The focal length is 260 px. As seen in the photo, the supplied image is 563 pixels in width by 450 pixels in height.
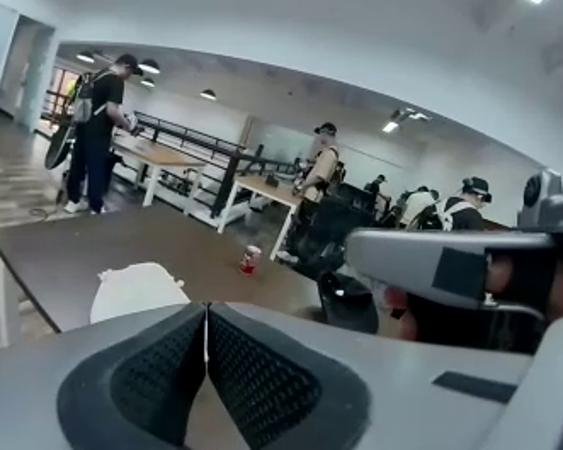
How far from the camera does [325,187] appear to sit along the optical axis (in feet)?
10.140

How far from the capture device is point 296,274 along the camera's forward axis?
1052mm

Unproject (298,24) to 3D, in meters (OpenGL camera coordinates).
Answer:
(0.332, 2.274, -2.477)

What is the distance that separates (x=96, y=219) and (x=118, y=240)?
0.466 feet

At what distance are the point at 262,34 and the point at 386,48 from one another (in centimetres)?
143.1

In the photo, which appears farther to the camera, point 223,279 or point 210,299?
point 223,279

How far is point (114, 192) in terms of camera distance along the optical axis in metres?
2.752

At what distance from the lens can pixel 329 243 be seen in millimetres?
2317

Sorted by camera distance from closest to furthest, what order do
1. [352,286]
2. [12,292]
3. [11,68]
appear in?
[12,292], [352,286], [11,68]

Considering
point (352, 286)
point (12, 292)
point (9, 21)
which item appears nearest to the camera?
point (12, 292)

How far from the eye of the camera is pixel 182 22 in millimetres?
2648

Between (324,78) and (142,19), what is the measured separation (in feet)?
9.689

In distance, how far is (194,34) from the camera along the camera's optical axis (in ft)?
8.772

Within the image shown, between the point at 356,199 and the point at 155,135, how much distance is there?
277.7 cm

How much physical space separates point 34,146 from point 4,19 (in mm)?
2518

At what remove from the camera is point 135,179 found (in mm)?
3120

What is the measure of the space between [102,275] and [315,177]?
8.982ft

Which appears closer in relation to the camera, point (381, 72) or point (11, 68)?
point (381, 72)

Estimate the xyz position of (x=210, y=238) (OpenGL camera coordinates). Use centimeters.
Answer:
(-28.7, -6.1, -102.8)

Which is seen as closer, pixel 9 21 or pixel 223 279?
pixel 223 279

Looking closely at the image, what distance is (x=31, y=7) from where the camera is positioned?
2.017 meters

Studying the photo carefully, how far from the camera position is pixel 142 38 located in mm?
2787

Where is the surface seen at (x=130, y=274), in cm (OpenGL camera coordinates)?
(-34.3, -12.9, -53.2)
